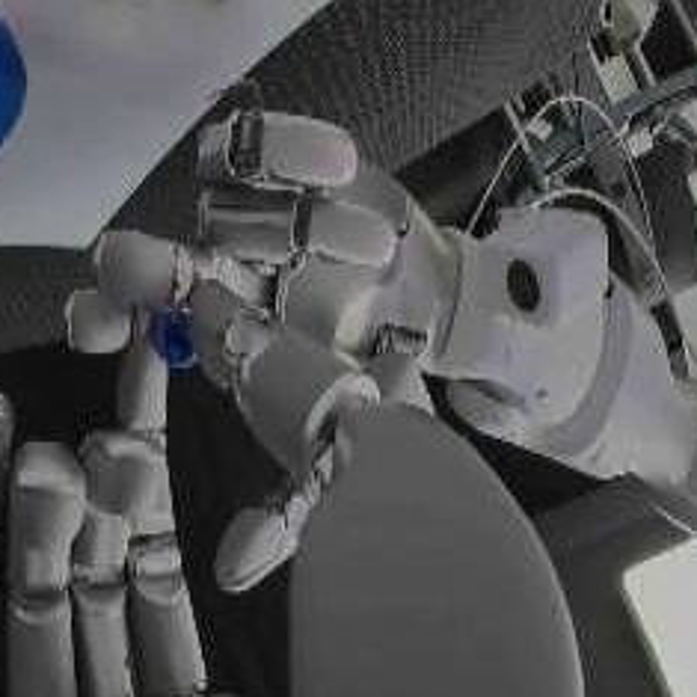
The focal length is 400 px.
Out of the spot at (54,111) and the spot at (93,129), which is closer in? -> the spot at (54,111)
distance camera the spot at (164,191) -> 268 millimetres
Compute the depth of the spot at (401,131) in camera coordinates. -> 461 millimetres
Guess how far the spot at (517,182) is from the lens. -> 1110 millimetres
Please tell me whether the spot at (289,72) or the spot at (63,111) is farther from the camera. -> the spot at (289,72)
how far between the spot at (517,182) and the spot at (63,111) -> 1175 millimetres
